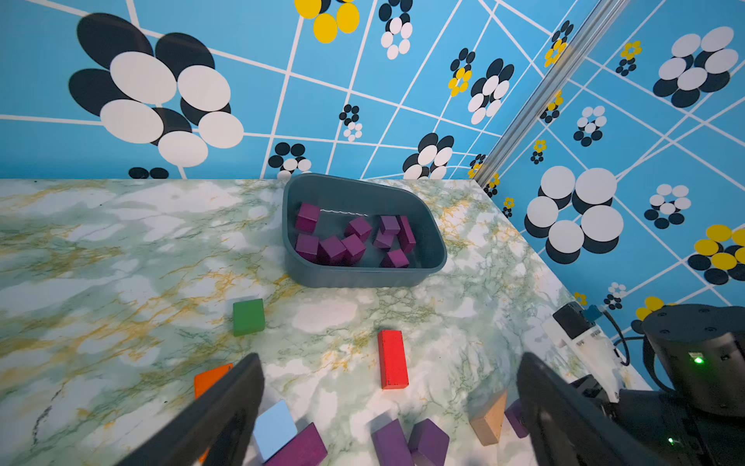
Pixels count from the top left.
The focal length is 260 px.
Prompt: With respect to the blue-grey plastic bin at column 345, row 196, what is the relative position of the brick at column 298, row 450 along the camera's left/right, up/down and forward/back axes?
Response: left 0.010 m; down 0.228 m; back 0.211 m

Prompt: In the image, to move the red block at column 394, row 374 to the brick at column 298, row 450, is the direction down or up?
Response: down

Prompt: Should the gripper move down or up in the image to stay away from the dark purple wooden cube at column 428, row 442?
Response: up

Prompt: Would the green cube at column 249, row 322 be too far for the gripper if its fingertips can move just 0.6 m?
Response: no

Prompt: Compared with the green cube at column 249, row 322, which side is the dark purple wooden cube at column 428, row 442 on in the image, left or right?
Response: right

Prompt: Judging by the picture, is the red block at column 394, row 374 right of the gripper or left of it?
Response: right

